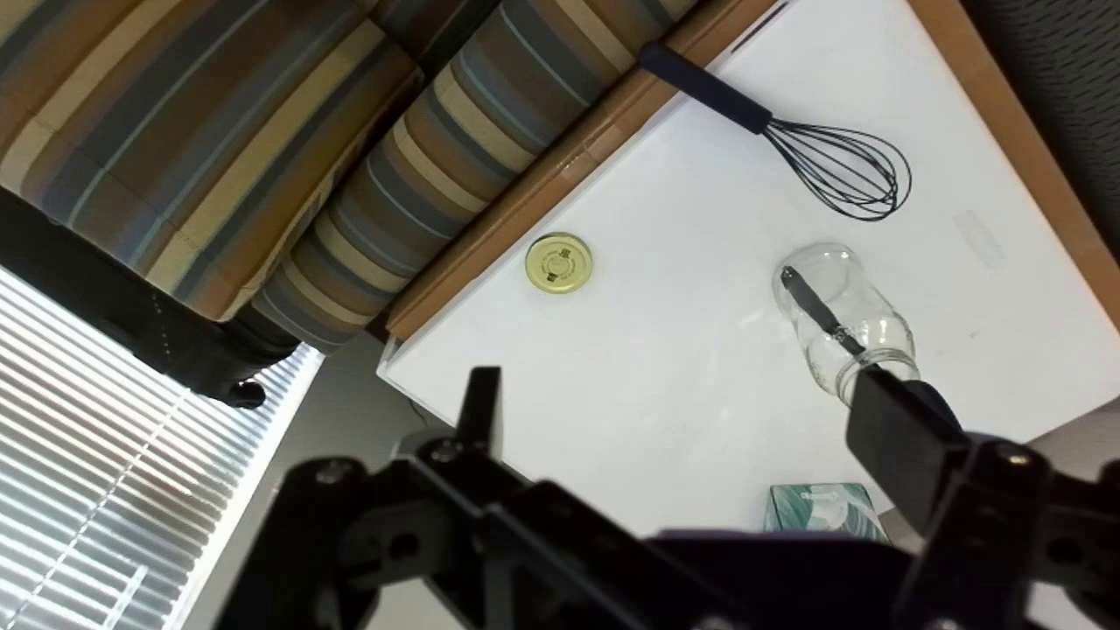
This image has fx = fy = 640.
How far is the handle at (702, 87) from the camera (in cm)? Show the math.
Actual size ≈ 12.5 cm
Opposite edges: (641, 49), (765, 126)
Apparent size = √((765 − 641)² + (126 − 49)²) = 146 px
Distance = focal length × actual size / apparent size = 640 × 12.5 / 146 = 54.8 cm
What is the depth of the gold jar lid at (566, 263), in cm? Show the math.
Actual size ≈ 6.6 cm
Opposite edges: (526, 263), (591, 263)
Apparent size = 591 − 526 = 65 px
Distance = focal length × actual size / apparent size = 640 × 6.6 / 65 = 65.0 cm
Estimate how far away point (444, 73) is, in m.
0.638
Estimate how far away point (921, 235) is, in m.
0.627
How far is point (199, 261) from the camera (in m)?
0.573
